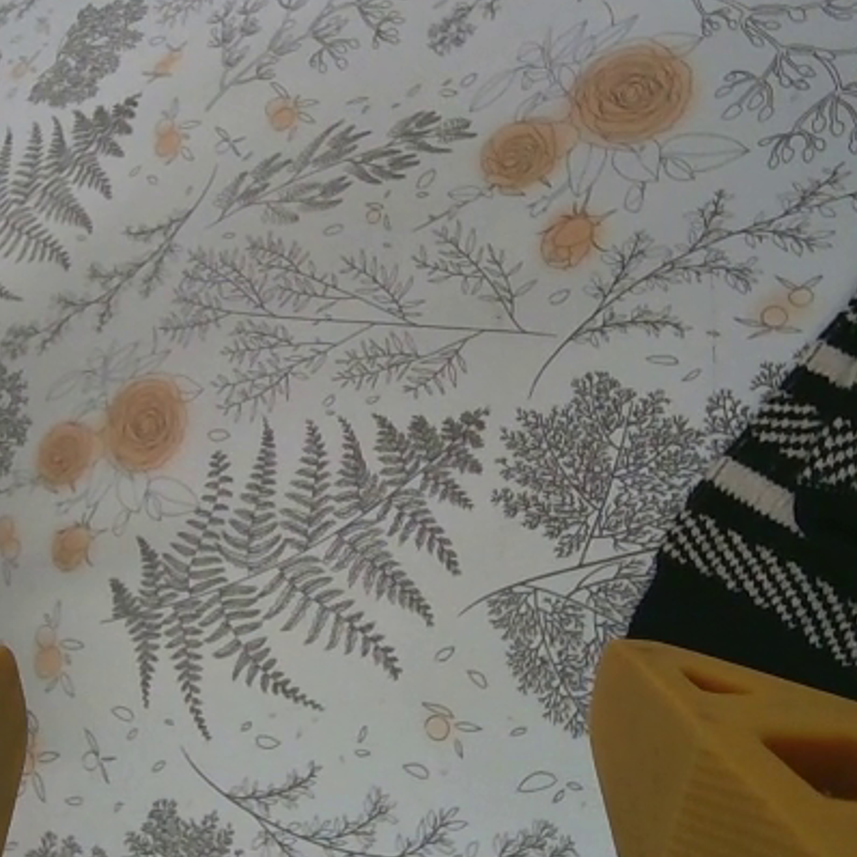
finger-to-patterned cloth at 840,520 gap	18 cm
